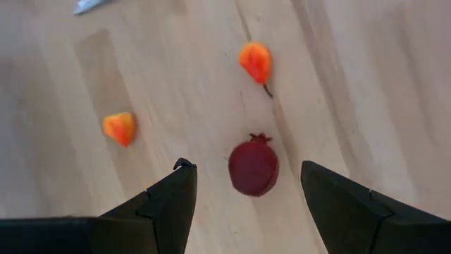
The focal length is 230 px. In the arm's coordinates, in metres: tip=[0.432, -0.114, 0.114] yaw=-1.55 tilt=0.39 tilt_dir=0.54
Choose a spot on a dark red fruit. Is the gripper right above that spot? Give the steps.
Dark red fruit: at (253, 167)
Spot straight below the gripper: (258, 152)
Offset right in the picture ≈ -0.003 m
Offset up in the picture ≈ -0.012 m
Picture right, in the arm's axes = (cos(yaw), sin(yaw)) = (cos(-1.55), sin(-1.55)) = (0.021, -1.000)
Picture up, in the arm's axes = (-sin(yaw), cos(yaw)) = (1.000, 0.021)
Move = offset right × picture right + offset up × picture up = -0.003 × (0.021, -1.000) + (-0.012) × (1.000, 0.021) = (-0.012, 0.003) m
Goal = tip + move = (0.432, -0.114) + (-0.012, 0.003) = (0.420, -0.111) m
Distance to move = √((-0.012)² + 0.003²) = 0.012 m
Lined up (within 0.02 m)? 0.012 < 0.02, so yes
